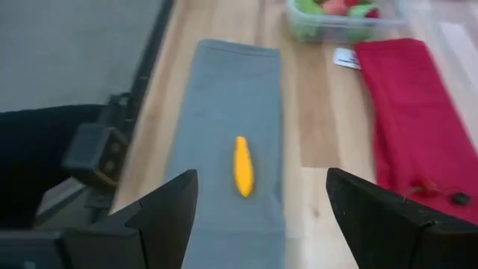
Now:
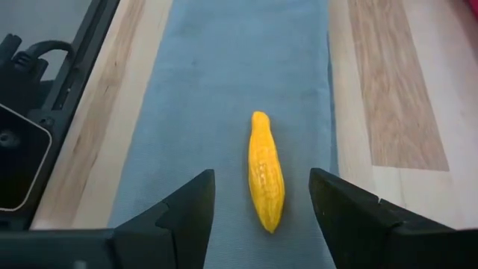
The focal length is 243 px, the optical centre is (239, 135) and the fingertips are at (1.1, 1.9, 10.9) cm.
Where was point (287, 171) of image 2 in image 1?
[255, 169]
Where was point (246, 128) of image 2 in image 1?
[233, 145]
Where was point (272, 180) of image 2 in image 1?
[247, 172]
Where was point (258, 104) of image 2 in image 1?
[240, 131]
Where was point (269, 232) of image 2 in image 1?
[245, 197]
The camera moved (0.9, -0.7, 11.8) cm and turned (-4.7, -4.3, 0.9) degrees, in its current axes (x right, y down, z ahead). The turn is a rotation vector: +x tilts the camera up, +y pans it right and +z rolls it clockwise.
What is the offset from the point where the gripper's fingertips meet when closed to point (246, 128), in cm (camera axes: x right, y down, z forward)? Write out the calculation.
Match in image 1: (233, 145)
Lens distortion: small
Without the rotation = (233, 145) rotated by (4.7, 4.3, -0.9) degrees = (251, 125)
Shift in x = 251 - 246 = 5 px, too small to triangulate
Depth ≈ 14.2 cm
Right of the camera = (x - centre x) * depth / focal length = (246 - 239) * 14.2 / 243 = 0.4 cm
Down from the camera = (y - centre y) * depth / focal length = (128 - 135) * 14.2 / 243 = -0.4 cm
From the fingertips = (right, down, depth) - fingertips = (0.4, -0.4, 14.2) - (1.1, 1.9, 10.9) = (-0.7, -2.3, 3.3) cm
Would the fingertips close on that exact spot? no
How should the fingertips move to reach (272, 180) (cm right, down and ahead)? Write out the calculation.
Match in image 1: (247, 172)
Lens distortion: small, but the point shifts too little to triangulate reliably
Depth ≈ 12.1 cm
Right of the camera = (x - centre x) * depth / focal length = (272 - 239) * 12.1 / 243 = 1.6 cm
Down from the camera = (y - centre y) * depth / focal length = (180 - 135) * 12.1 / 243 = 2.2 cm
From the fingertips = (right, down, depth) - fingertips = (1.6, 2.2, 12.1) - (1.1, 1.9, 10.9) = (0.5, 0.3, 1.2) cm
Would the fingertips close on that exact spot? maybe
